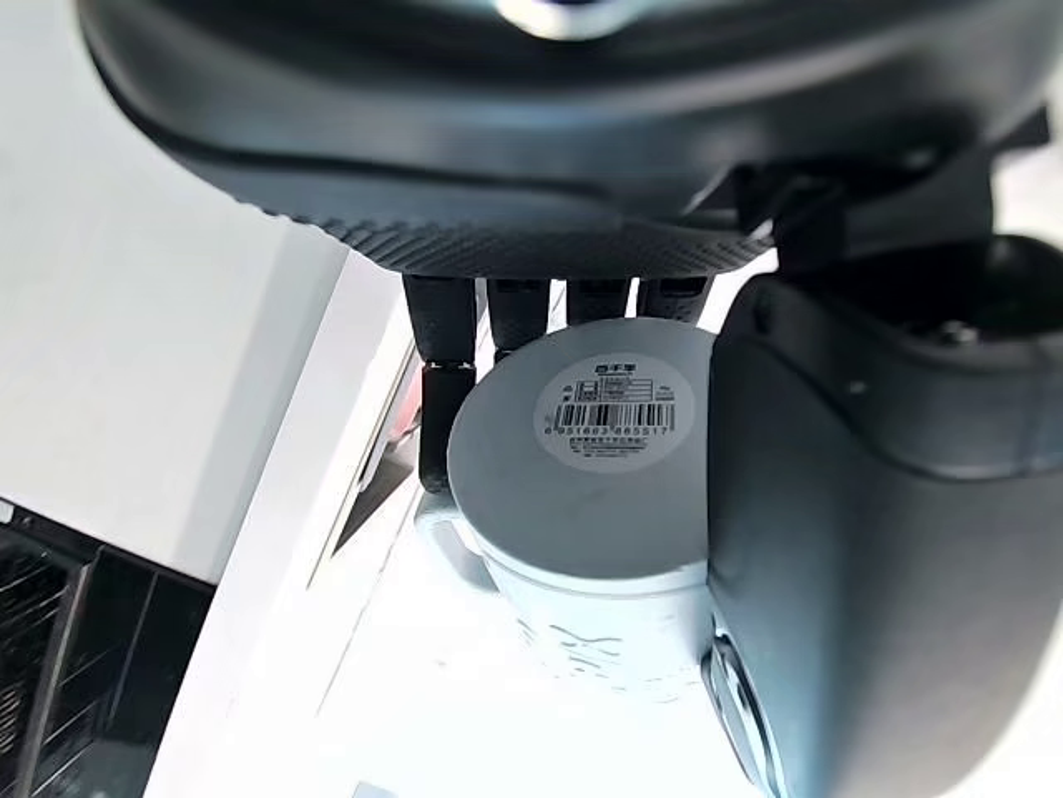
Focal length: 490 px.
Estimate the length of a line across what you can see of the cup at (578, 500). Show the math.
Physical size ≈ 7.1 cm
Edge pixels: (578, 668), (580, 324)
Size in the image = √((580 − 578)² + (668 − 324)²) = 344 px
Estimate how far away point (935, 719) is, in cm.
5.2
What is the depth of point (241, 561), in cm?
34.2
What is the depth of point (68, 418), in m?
0.36
